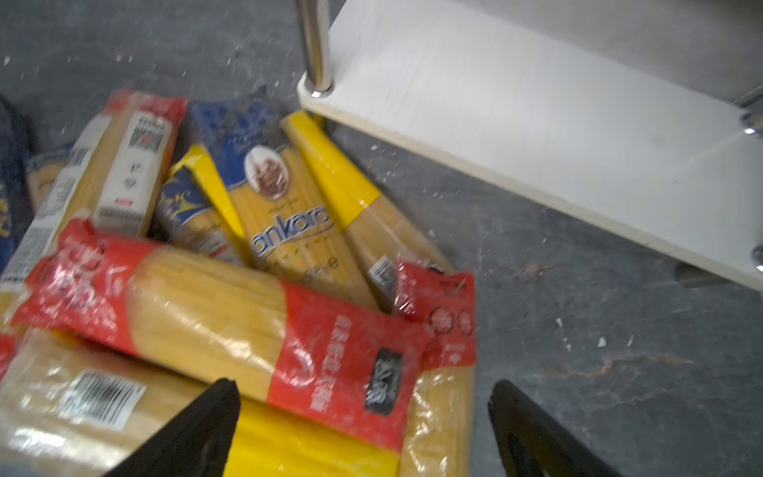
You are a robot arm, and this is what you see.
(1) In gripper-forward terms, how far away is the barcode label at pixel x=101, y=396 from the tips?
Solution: 5 centimeters
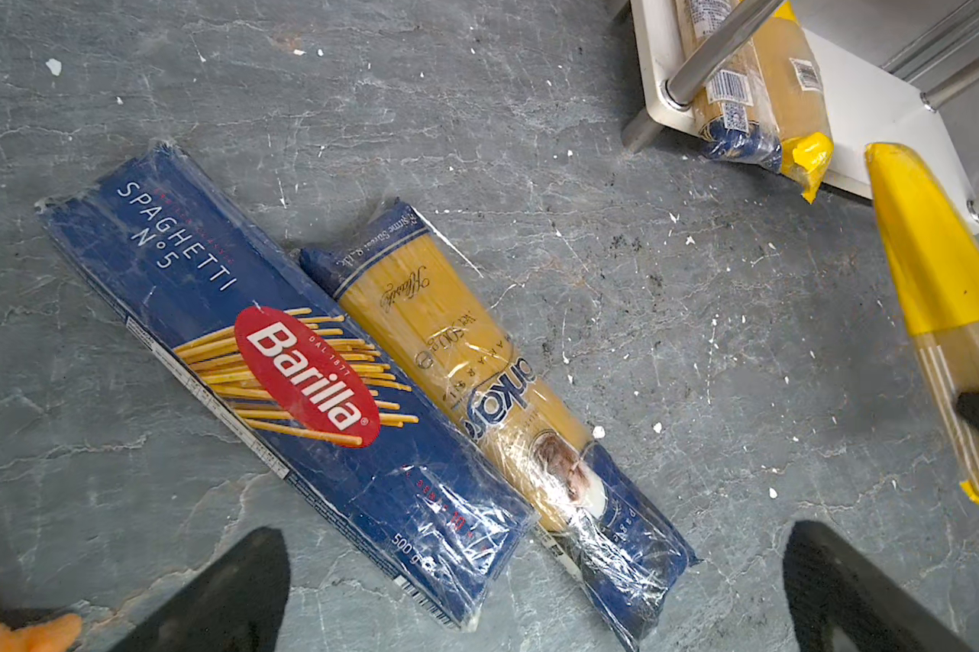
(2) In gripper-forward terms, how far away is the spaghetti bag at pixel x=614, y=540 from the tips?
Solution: 13 centimeters
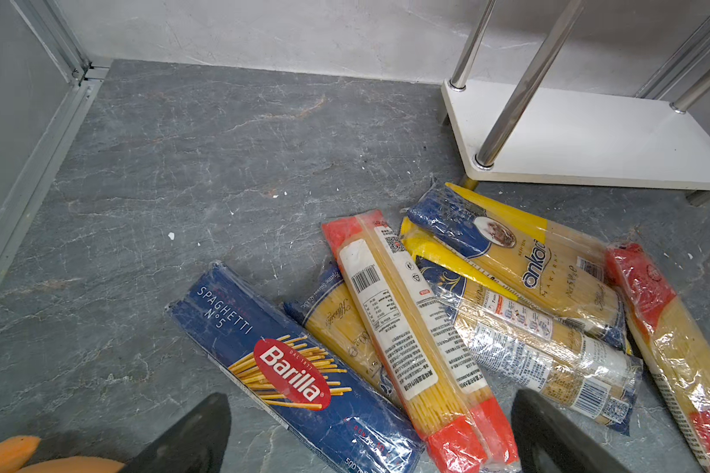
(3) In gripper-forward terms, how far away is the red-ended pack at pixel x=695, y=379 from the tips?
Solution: 16 centimeters
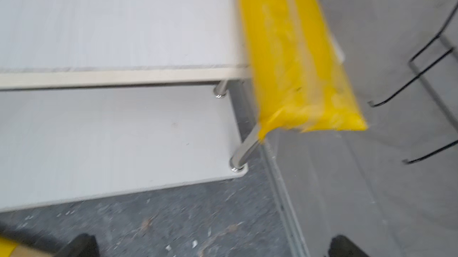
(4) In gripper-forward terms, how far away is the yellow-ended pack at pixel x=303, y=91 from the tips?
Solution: 8 centimeters
